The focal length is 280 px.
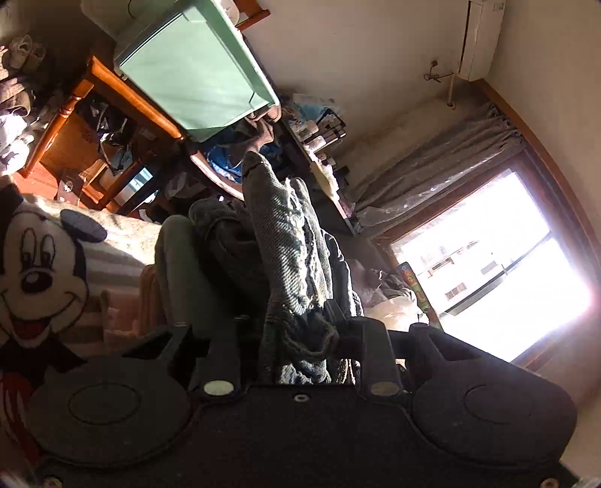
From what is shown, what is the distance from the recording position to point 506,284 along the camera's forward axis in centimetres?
166.6

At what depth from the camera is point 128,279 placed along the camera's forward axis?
0.217 metres

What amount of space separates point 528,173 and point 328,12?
192.9 centimetres

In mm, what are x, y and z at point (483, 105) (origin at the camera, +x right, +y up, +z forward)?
(1533, 1147, 1783)

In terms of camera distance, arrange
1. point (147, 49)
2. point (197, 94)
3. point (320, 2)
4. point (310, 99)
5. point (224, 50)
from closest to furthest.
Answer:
point (147, 49), point (224, 50), point (197, 94), point (320, 2), point (310, 99)

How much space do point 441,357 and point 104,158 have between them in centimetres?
91.3

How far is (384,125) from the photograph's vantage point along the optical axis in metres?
2.051

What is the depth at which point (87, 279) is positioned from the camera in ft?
0.564

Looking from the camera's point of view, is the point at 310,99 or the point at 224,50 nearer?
the point at 224,50

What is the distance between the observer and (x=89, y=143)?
25.31 inches

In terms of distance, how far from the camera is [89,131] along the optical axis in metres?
0.605

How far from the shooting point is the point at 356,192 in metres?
1.966

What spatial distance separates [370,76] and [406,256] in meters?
1.257

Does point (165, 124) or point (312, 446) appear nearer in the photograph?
point (312, 446)

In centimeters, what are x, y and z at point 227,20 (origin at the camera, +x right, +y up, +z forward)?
(-17.6, 52.3, 49.0)

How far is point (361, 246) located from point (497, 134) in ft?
4.802

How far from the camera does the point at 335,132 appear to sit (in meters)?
1.461

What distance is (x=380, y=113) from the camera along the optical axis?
1899 millimetres

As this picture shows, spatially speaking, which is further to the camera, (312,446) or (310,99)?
(310,99)

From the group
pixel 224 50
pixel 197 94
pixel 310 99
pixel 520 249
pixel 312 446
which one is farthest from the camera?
pixel 520 249

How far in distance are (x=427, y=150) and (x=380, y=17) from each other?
3.433 ft

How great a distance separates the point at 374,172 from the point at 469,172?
737mm

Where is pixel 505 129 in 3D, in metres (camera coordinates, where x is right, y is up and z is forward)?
(1.655, 0.908, 1.685)
